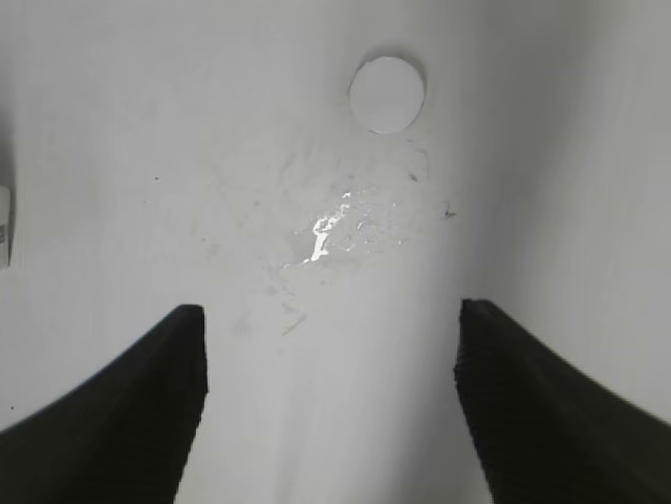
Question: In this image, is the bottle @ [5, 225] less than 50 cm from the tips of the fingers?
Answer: Yes.

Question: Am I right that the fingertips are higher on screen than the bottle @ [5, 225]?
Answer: No.

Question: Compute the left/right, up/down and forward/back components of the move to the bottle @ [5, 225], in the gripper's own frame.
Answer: Left by 19.8 cm, down by 5.5 cm, forward by 19.9 cm.

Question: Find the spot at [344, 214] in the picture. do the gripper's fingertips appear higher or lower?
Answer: Lower.

